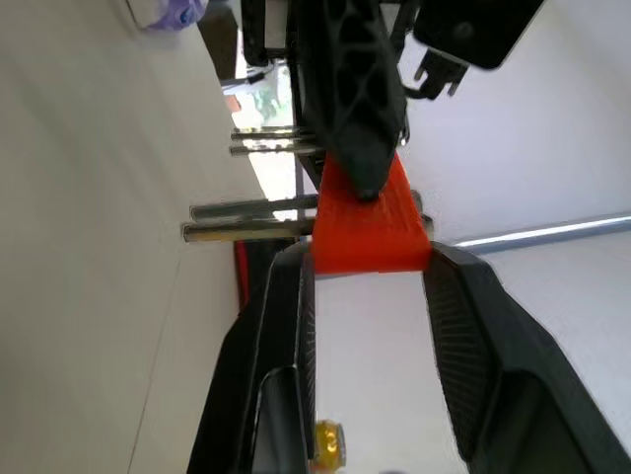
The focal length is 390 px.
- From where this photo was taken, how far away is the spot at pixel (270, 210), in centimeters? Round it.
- Approximately 11 cm.
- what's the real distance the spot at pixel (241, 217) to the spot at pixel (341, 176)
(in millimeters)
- Roughly 29 mm in a straight line.
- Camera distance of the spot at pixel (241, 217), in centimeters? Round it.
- Somewhere near 11 cm.
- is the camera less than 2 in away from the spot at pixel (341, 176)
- no
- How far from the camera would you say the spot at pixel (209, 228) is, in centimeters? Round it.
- It's 10 cm away.
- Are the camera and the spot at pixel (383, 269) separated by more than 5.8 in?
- no
